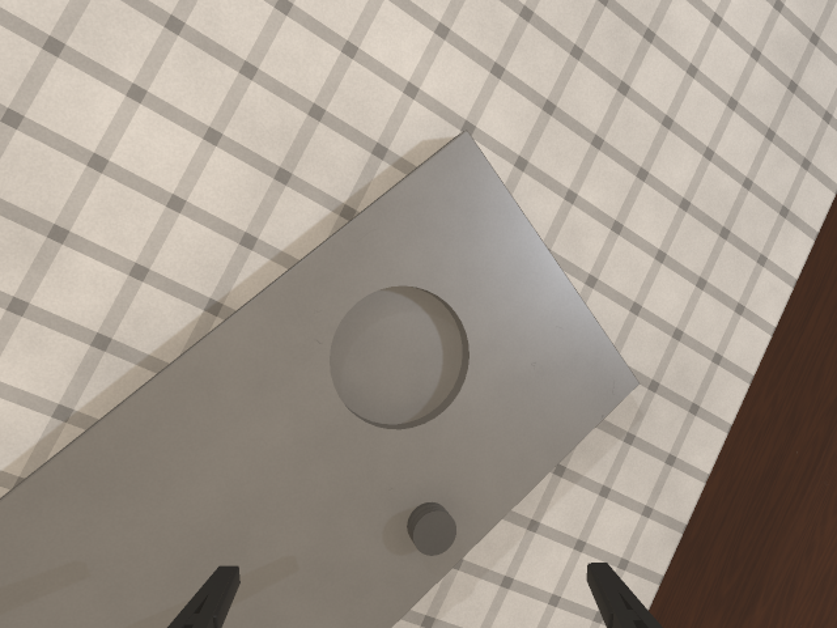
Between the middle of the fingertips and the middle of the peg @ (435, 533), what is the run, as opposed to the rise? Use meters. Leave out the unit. 0.02
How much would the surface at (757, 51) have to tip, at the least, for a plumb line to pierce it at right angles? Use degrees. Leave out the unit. 0
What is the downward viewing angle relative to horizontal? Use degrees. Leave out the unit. 72
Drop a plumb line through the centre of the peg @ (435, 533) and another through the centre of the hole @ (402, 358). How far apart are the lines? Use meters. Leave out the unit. 0.06
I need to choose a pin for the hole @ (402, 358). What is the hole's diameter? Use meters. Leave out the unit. 0.05
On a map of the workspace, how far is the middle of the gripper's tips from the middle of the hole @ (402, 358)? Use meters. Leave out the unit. 0.05
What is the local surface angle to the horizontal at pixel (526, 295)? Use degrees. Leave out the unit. 0
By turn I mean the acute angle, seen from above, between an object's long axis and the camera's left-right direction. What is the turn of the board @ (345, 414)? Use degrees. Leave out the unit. 39
